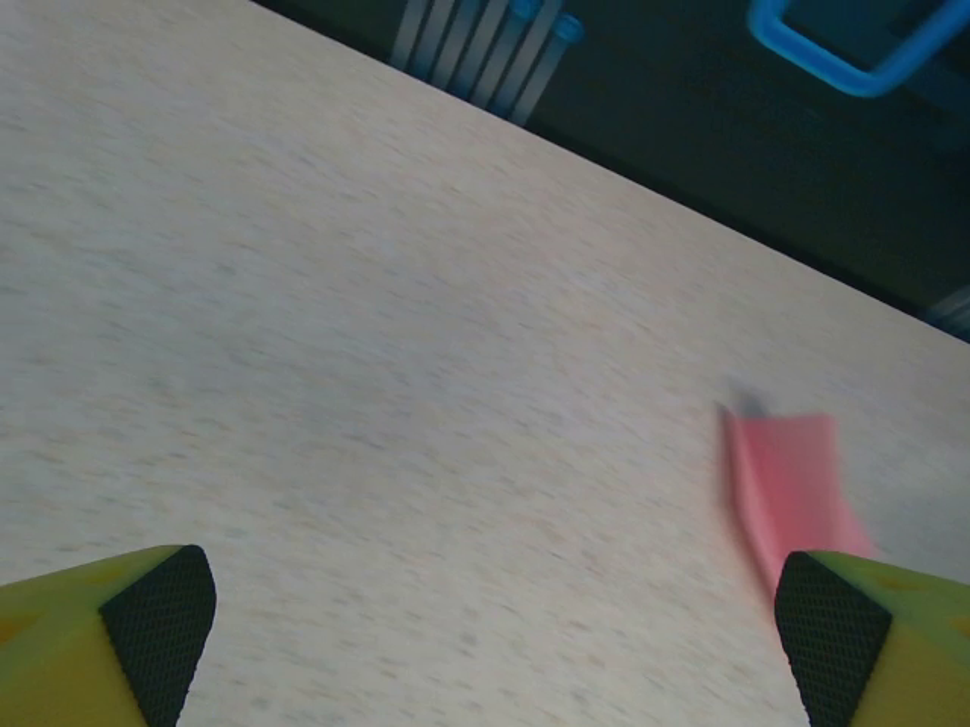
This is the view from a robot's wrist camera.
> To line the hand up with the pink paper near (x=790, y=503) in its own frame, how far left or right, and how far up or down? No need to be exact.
It's 204 mm to the right and 196 mm down in the gripper's frame.
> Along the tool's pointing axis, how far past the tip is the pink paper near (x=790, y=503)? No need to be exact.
251 mm along the approach axis.
